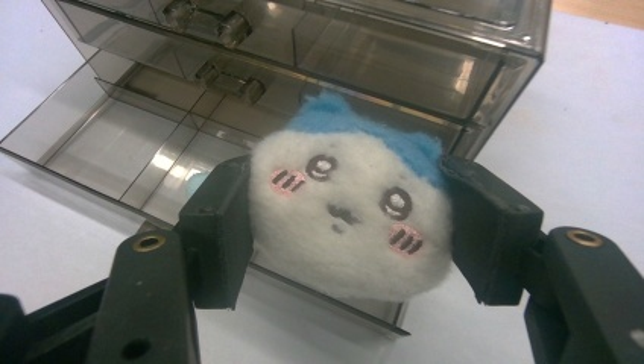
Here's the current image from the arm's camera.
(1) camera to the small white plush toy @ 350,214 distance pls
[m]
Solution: 0.071 m
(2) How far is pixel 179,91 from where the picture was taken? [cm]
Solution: 22.3 cm
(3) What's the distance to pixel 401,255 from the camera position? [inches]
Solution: 2.9 in
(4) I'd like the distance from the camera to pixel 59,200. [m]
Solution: 0.186 m
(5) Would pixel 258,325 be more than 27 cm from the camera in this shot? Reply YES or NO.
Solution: NO
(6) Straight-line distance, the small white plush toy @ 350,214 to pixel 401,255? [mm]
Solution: 15 mm
